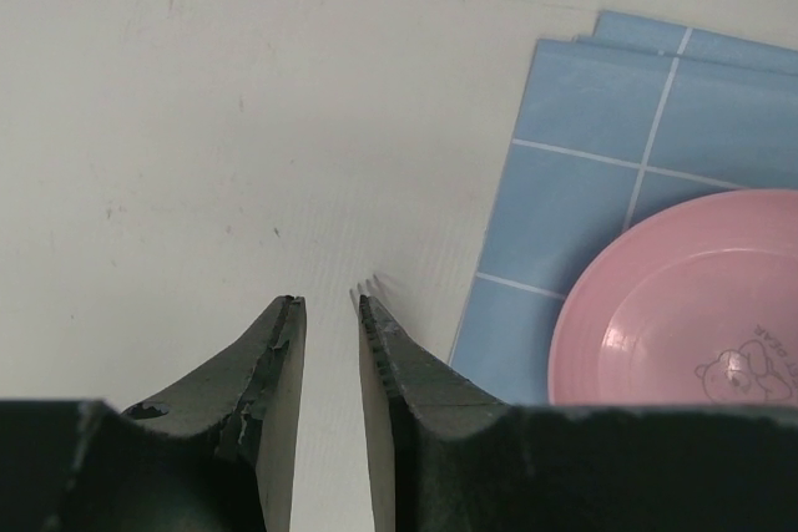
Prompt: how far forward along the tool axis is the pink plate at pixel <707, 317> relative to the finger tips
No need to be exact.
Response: Approx. 7 cm.

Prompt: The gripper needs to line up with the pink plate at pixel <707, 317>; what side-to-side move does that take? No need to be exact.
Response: 20 cm to the right or so.

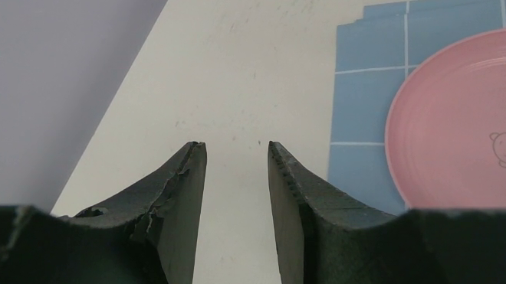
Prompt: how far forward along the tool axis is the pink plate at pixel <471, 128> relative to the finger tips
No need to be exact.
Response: Approx. 9 cm.

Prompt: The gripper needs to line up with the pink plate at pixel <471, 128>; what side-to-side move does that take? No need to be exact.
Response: 20 cm to the right or so.

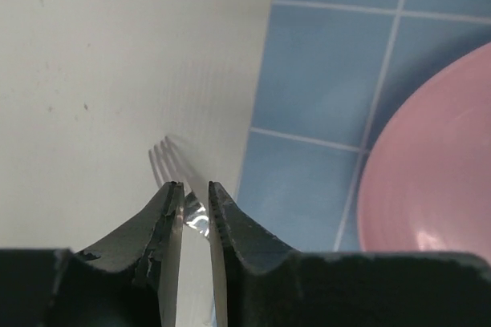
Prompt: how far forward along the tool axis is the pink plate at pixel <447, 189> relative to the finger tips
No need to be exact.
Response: Approx. 3 cm.

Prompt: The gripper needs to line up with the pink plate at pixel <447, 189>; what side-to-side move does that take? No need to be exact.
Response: 15 cm to the right or so.

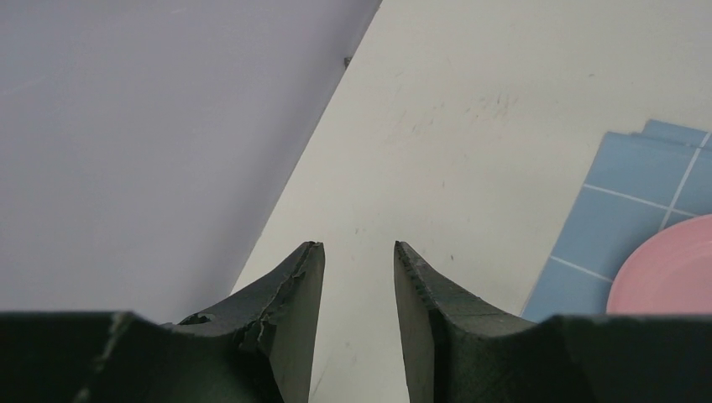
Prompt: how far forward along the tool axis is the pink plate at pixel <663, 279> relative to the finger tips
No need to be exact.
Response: Approx. 7 cm.

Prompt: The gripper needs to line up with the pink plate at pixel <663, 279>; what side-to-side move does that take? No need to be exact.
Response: 26 cm to the right or so.

